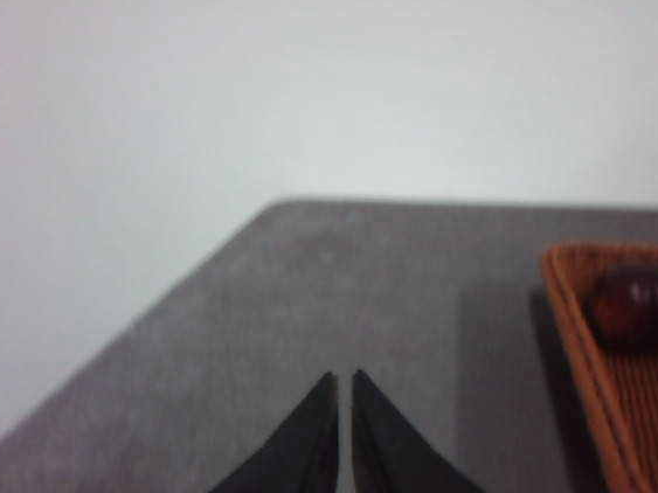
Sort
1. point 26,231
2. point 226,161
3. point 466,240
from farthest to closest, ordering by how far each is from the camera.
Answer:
1. point 26,231
2. point 226,161
3. point 466,240

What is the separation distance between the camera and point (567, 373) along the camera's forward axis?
365mm

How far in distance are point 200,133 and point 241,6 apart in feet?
0.589

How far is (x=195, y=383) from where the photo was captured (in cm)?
37.7

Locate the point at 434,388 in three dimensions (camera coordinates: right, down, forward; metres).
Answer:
(0.072, 0.097, 0.359)

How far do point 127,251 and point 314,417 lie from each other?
812mm

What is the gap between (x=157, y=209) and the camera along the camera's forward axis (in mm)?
820

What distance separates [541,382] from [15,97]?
2.609ft

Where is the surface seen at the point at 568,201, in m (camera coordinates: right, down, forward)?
(0.325, -0.061, 0.716)

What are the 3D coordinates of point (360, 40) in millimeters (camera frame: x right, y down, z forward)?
(41, -264, 688)

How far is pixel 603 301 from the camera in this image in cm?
35.7

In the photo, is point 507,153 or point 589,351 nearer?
point 589,351

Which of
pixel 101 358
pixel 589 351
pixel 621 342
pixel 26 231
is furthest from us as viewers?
pixel 26 231

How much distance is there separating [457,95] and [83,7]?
509 mm

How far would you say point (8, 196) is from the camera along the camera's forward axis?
0.838m

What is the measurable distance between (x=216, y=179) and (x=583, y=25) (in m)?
0.519

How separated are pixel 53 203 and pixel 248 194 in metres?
0.308

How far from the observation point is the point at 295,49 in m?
0.710

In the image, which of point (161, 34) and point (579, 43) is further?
point (161, 34)

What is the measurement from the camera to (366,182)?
747mm

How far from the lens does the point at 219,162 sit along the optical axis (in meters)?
0.781

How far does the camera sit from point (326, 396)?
108 mm
